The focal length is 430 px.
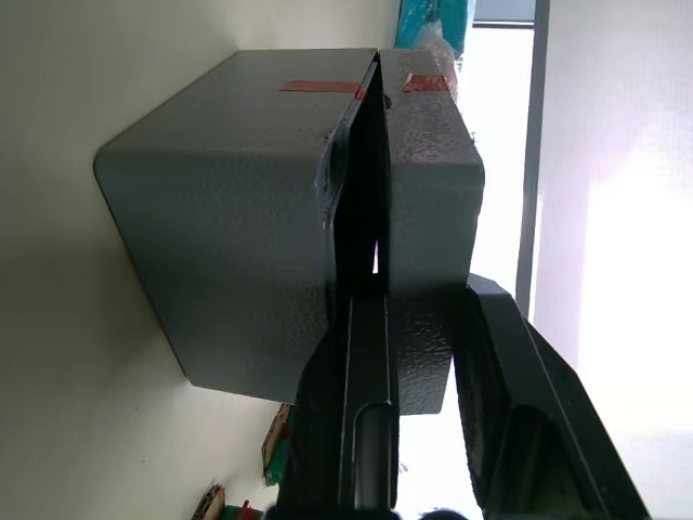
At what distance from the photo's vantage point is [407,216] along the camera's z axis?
7.6 cm

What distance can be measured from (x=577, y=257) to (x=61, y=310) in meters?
0.843

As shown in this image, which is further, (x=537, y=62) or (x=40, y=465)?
(x=537, y=62)

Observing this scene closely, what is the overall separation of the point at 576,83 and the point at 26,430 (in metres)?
0.867

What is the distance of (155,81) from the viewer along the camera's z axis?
0.087 metres

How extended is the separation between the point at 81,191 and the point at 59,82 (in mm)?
17

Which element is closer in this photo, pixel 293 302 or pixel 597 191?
pixel 293 302

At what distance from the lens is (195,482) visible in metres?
0.126

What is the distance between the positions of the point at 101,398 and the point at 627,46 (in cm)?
89.7

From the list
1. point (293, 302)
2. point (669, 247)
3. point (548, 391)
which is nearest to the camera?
point (548, 391)

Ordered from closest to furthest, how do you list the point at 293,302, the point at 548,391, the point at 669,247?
the point at 548,391
the point at 293,302
the point at 669,247

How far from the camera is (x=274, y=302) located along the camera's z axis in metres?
0.085

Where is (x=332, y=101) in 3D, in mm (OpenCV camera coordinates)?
(-2, -32, 88)

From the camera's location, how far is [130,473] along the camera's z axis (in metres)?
0.092

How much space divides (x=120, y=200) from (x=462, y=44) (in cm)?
51.8

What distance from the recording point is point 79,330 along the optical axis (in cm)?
7.3

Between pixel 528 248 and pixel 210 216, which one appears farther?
pixel 528 248

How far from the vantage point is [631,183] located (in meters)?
0.733

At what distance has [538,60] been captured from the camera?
2.437 feet

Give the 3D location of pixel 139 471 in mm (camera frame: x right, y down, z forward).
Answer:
(-46, 48, 95)

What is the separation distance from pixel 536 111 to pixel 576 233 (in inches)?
9.10

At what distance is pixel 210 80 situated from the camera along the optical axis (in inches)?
3.99

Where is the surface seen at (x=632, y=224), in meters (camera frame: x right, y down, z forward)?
(0.508, -0.059, 0.742)
